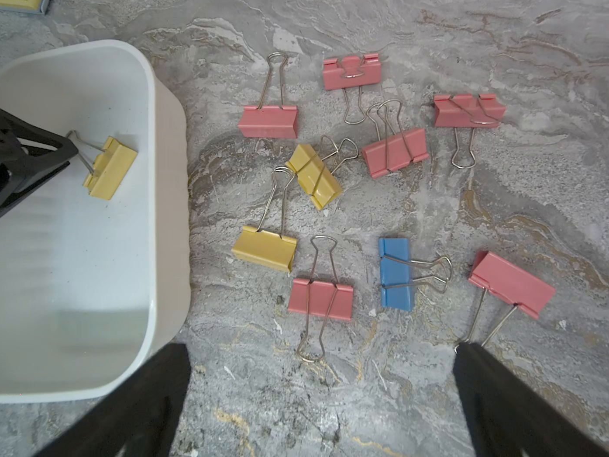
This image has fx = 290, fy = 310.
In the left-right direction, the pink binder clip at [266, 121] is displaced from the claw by 5 cm left.
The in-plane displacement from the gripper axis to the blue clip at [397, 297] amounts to 6 cm right and 8 cm down.
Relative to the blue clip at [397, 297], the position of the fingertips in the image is lower.
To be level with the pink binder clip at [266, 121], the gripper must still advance 20 cm.
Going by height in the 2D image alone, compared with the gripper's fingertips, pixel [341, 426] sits lower.
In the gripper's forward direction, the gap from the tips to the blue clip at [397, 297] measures 11 cm.
